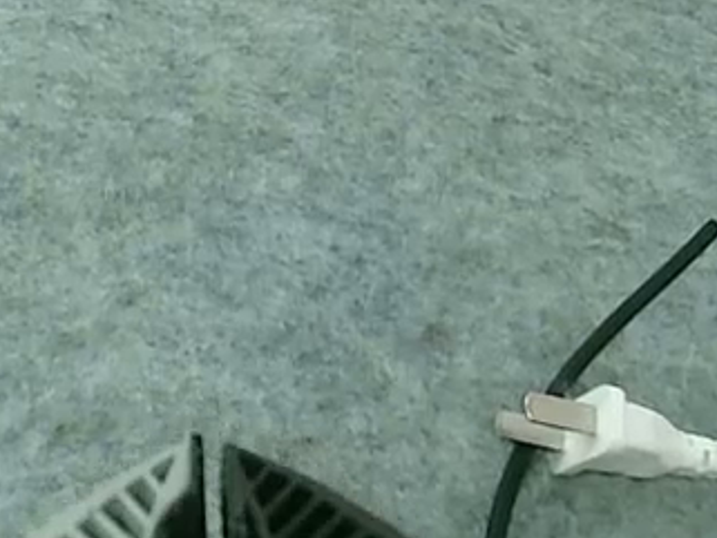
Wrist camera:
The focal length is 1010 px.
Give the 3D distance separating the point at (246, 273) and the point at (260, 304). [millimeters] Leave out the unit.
10
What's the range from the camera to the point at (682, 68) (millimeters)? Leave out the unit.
348
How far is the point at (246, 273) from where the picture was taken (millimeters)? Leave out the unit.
240
